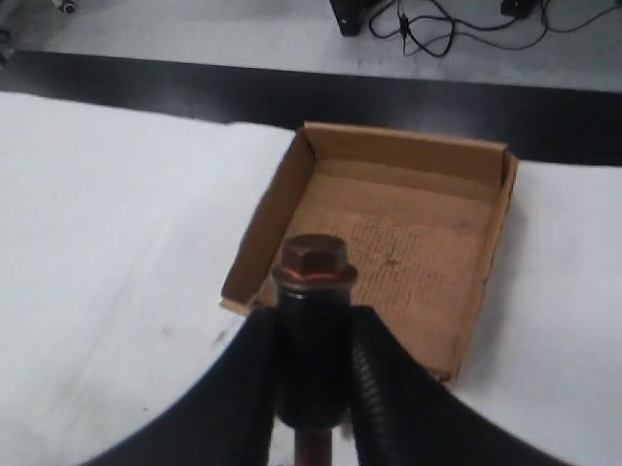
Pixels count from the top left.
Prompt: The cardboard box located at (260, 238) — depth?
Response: 35.5 centimetres

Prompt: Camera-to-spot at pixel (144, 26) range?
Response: 187.7 centimetres

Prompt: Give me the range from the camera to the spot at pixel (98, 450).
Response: 34.7 centimetres

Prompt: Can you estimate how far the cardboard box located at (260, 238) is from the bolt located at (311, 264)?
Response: 25.4 centimetres

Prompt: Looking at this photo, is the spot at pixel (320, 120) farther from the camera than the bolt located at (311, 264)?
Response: yep

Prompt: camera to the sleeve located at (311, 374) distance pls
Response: 10.6 centimetres

